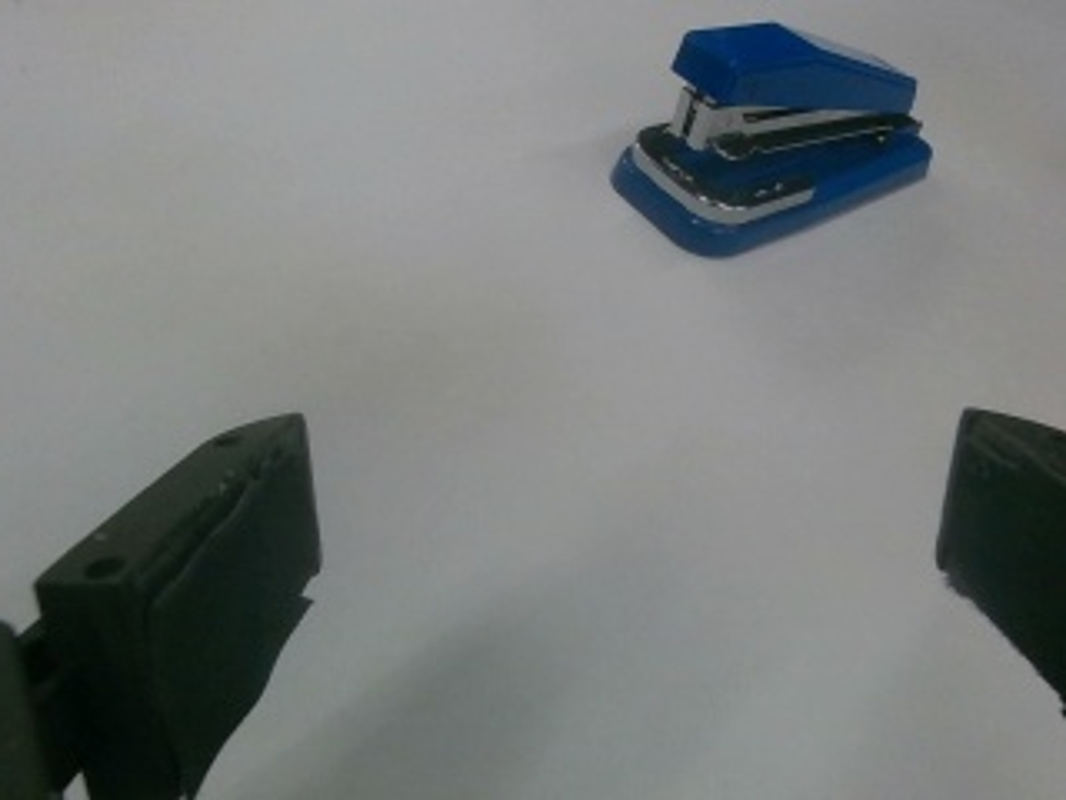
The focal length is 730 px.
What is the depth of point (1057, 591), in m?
0.07
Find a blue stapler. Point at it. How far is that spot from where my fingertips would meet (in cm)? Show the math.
Where the fingertips would meet: at (618, 448), depth ≈ 11.4 cm
Blue stapler: at (787, 141), depth ≈ 24.4 cm
Ahead = object depth − fingertip depth = 24.4 − 11.4 = 13.0 cm
Right of the fingertips ≈ 6.8 cm
Down from the fingertips ≈ -9.5 cm
Total distance = √(ahead² + right² + down²) = √(13.0² + 6.8² + (-9.5)²) = 17.5 cm
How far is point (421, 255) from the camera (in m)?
0.22
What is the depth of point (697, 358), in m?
0.20
